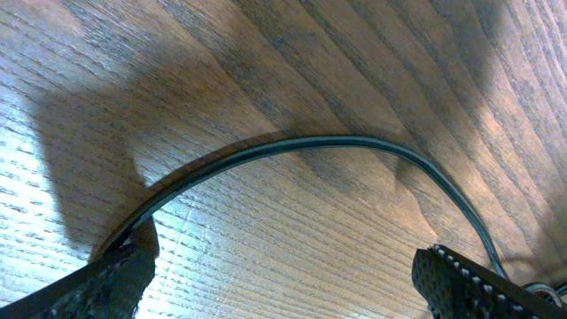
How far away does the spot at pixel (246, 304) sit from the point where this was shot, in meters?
0.121 meters.
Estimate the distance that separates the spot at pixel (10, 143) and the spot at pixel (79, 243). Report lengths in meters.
0.035 meters.
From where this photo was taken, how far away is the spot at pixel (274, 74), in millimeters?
89 millimeters.
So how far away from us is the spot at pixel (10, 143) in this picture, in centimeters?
7.6 centimeters.
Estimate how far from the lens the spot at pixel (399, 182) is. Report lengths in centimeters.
12.1 centimeters.
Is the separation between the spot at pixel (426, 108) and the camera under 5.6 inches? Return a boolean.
True
